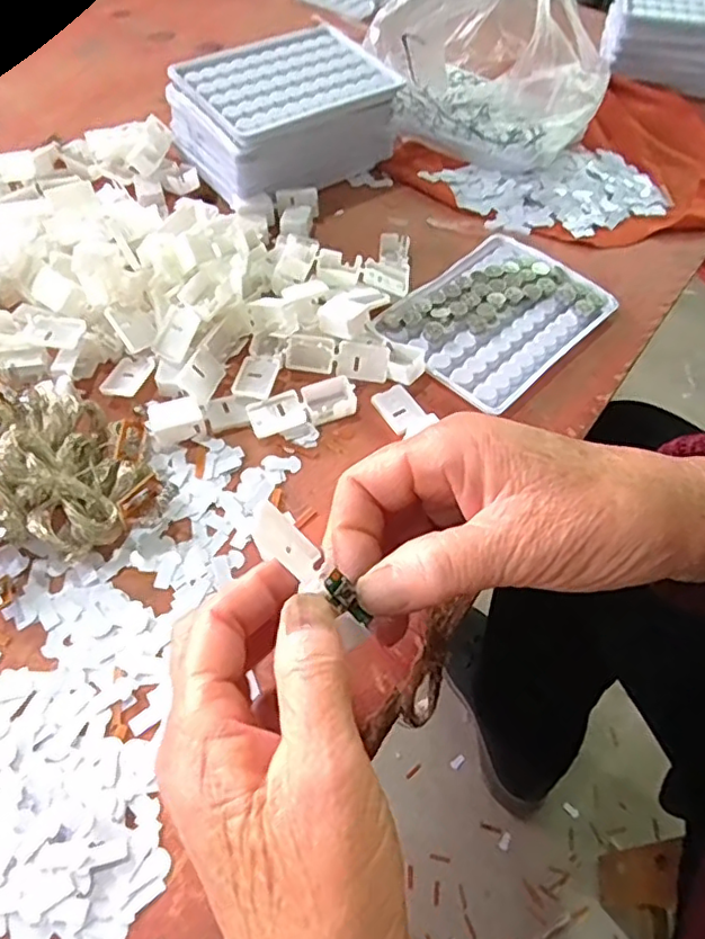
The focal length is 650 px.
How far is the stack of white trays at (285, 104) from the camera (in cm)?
45.0
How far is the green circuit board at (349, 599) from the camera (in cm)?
21.0
